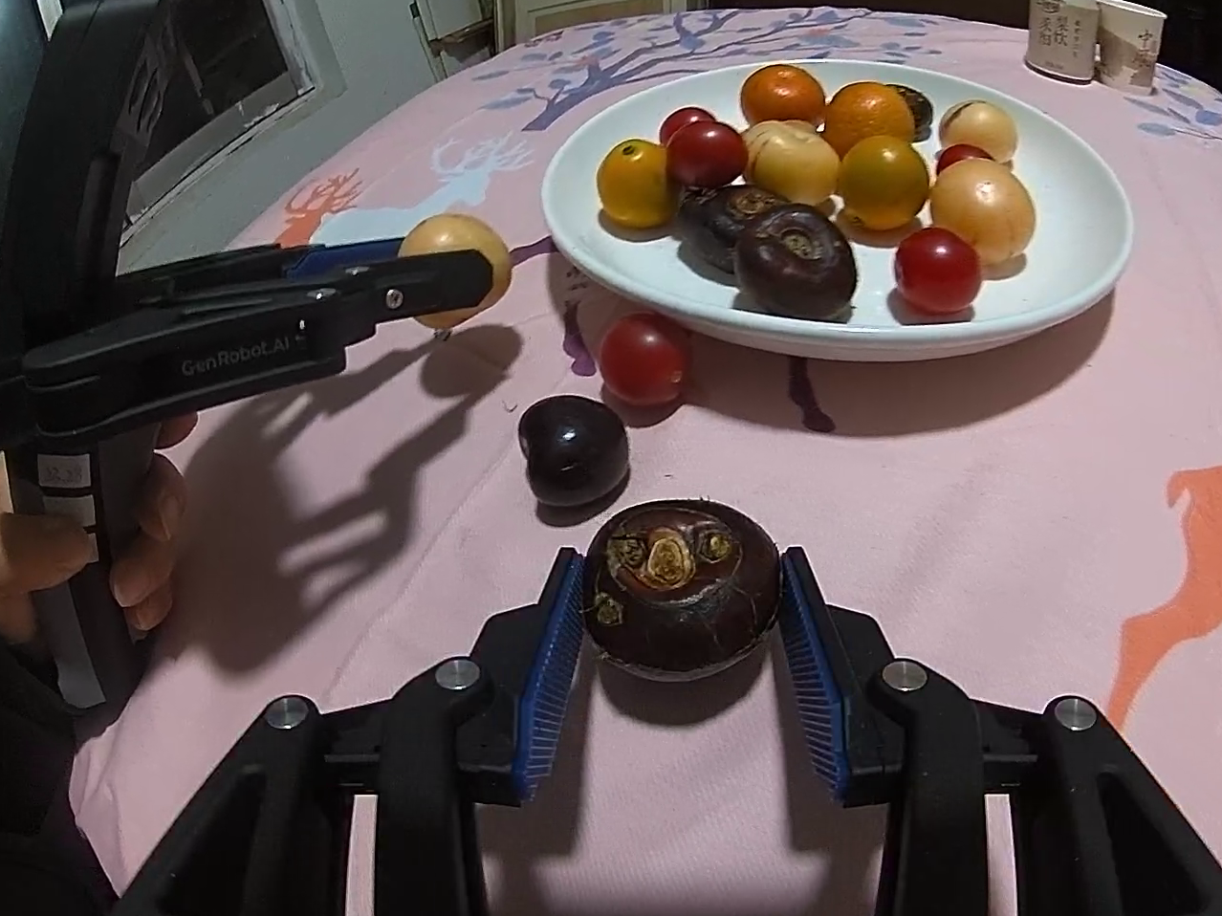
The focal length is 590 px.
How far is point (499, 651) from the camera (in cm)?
8.2
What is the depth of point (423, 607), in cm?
15.1
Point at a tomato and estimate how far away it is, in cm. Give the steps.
Location: (644, 353)
Endpoints: (600, 347), (686, 371)
Apparent span = sqrt((686 - 600)**2 + (371 - 347)**2) = 89 px
Real span ~ 2.8 cm
Depth = focal length * real span / apparent span = 590 * 2.8 / 89 = 18.6 cm
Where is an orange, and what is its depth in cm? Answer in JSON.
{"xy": [862, 111], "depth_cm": 22.1}
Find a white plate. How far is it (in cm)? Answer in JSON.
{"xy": [1080, 245], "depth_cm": 19.0}
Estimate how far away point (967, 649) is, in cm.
12.2
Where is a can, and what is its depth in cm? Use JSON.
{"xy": [1064, 11], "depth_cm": 32.5}
